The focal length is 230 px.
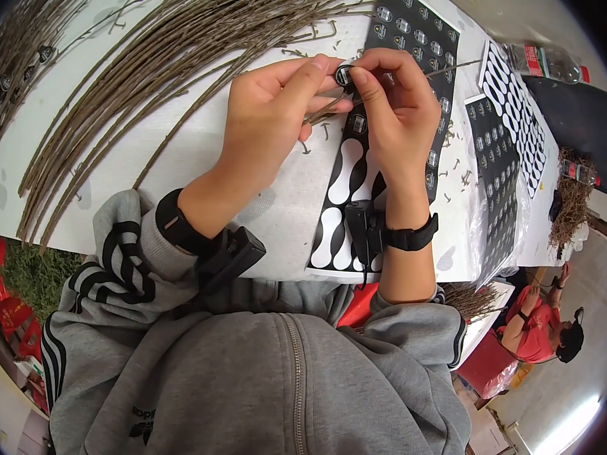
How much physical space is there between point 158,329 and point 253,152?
18.7 cm

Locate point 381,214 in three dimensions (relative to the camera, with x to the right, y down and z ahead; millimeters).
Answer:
(86, -14, 248)

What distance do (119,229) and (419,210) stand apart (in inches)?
10.66

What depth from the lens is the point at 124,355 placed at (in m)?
0.127

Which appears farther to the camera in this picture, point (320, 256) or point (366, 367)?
point (320, 256)

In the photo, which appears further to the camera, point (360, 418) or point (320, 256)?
point (320, 256)

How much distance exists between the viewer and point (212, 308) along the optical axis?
0.293 meters

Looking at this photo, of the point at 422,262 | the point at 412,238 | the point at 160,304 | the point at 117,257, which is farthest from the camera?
the point at 422,262

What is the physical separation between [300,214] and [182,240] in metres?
0.131

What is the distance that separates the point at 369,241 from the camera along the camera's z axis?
0.247 m

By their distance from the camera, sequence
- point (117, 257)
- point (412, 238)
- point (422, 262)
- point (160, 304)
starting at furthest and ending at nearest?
point (422, 262) → point (412, 238) → point (160, 304) → point (117, 257)

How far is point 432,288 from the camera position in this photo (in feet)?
0.868

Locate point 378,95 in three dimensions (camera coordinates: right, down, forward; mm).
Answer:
(61, -104, 156)

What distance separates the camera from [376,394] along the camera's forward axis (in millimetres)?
159

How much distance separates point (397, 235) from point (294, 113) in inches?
6.09

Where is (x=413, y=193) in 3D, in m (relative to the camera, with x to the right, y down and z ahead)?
(0.100, -0.031, 0.194)

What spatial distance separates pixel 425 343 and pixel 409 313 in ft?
0.139

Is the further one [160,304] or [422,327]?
[422,327]

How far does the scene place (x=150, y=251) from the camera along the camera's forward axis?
0.164 m

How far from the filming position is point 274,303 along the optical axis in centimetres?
32.0

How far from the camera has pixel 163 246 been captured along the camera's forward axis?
0.536 feet

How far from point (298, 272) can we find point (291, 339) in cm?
11.3

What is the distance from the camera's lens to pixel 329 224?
26.7 cm
